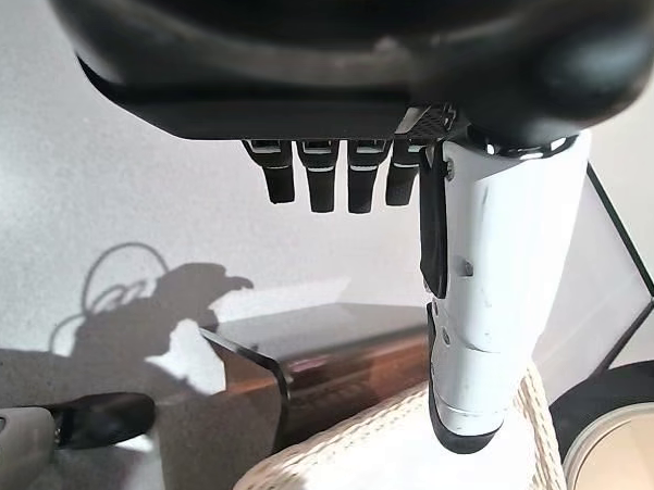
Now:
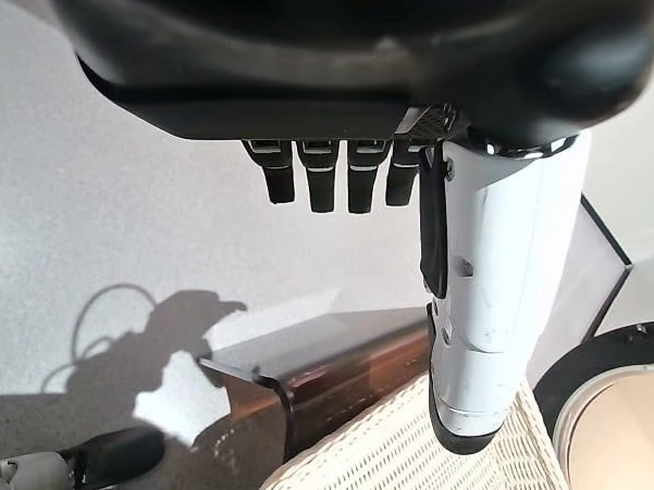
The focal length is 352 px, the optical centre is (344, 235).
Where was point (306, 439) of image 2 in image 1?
[300, 430]
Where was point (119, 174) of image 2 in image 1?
[143, 132]
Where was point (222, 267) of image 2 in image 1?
[235, 240]
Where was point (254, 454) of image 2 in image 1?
[243, 434]
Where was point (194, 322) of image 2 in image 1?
[200, 293]
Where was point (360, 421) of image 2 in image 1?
[360, 422]
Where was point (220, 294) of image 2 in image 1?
[228, 269]
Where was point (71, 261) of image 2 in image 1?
[85, 213]
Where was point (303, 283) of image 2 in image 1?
[315, 267]
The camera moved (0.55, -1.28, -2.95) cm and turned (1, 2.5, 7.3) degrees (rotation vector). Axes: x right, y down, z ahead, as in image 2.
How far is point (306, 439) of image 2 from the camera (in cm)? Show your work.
Match in image 1: (300, 430)
Lens distortion: small
Corrected for the turn = (300, 430) rotated by (-1, -2.5, -7.3) degrees = (310, 444)
Parallax in y = 444 - 439 = 5 px, too small to triangulate
Depth by eye ~ 29.9 cm
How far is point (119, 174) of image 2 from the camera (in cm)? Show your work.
Match in image 1: (143, 132)
Lens distortion: small
Corrected for the turn = (143, 132) rotated by (-1, -2.5, -7.3) degrees = (112, 164)
Parallax in y = 164 - 174 = -10 px
Pixels from centre = 164 - 235 = -71 px
Depth = (focal length * move down - pixels from centre * move ahead) / parallax = (352 * (-1.28) - (-71) * (-2.95)) / (-10) = (-450.56 - 209.45) / (-10) = -660.01 / (-10) = 66.0 cm
